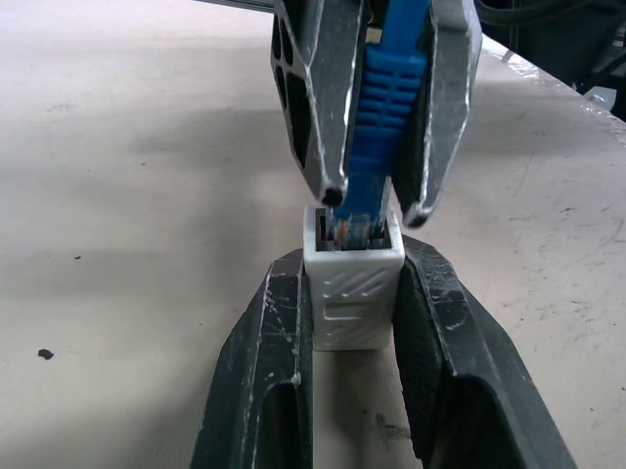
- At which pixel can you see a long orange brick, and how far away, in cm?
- I'd need a view that shows the long orange brick, and this one doesn't.
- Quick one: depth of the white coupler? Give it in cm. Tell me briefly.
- The camera depth at the white coupler is 8.1 cm.
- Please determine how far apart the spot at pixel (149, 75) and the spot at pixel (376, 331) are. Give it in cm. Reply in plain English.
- Straight-line distance, the spot at pixel (149, 75) to the spot at pixel (376, 331): 19.3 cm.
